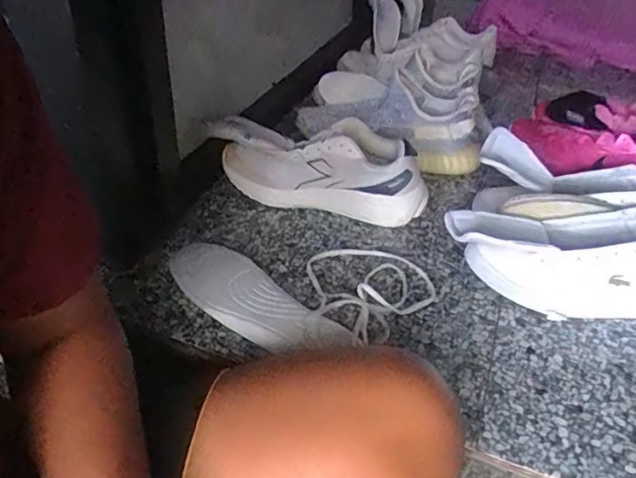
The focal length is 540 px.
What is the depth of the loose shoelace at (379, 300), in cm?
62.8
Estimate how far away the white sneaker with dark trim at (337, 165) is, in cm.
75.5
